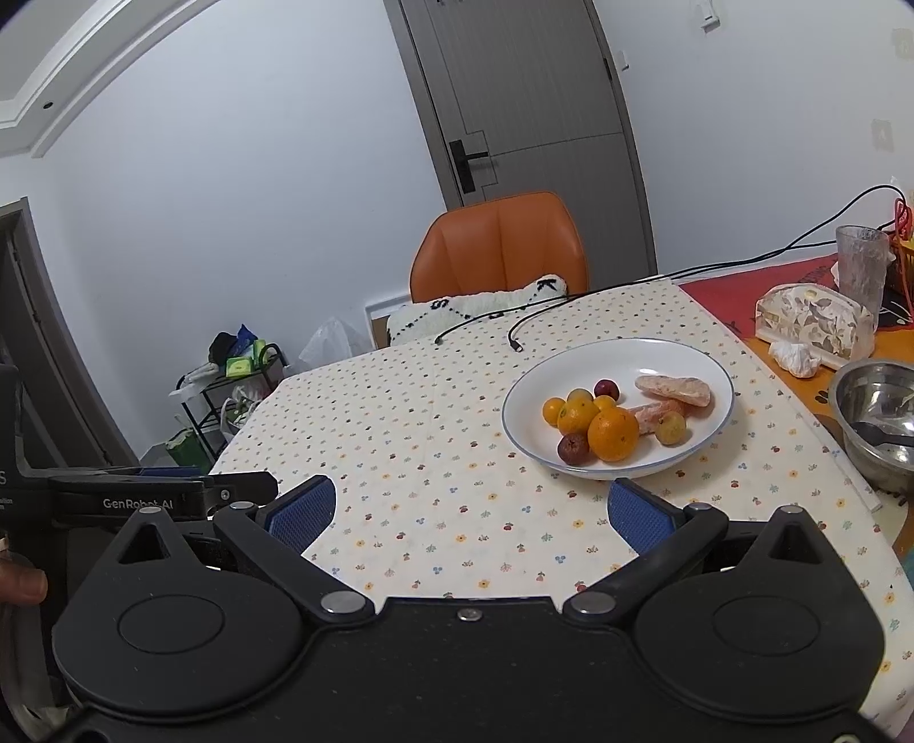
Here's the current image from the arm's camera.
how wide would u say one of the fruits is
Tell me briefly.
4.2 cm
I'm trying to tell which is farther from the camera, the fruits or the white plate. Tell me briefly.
The white plate, it's more distant.
